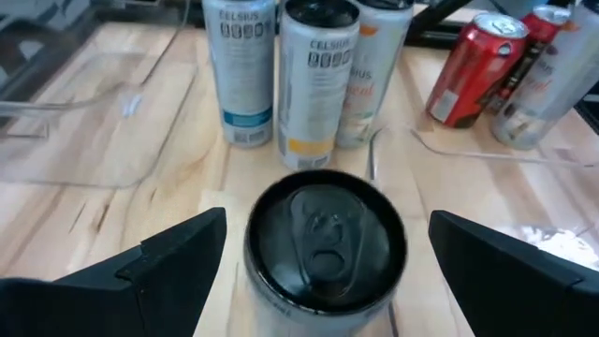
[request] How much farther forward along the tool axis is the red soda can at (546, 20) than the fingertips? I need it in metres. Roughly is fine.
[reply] about 0.27 m
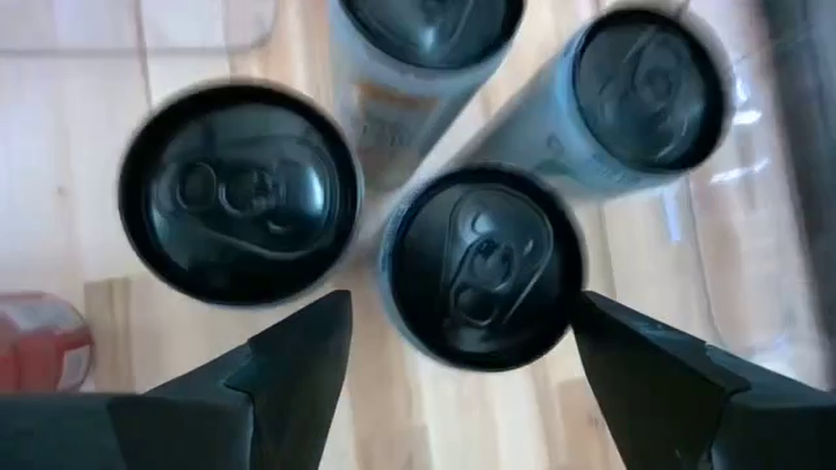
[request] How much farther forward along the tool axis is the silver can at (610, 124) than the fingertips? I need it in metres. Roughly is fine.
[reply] about 0.03 m
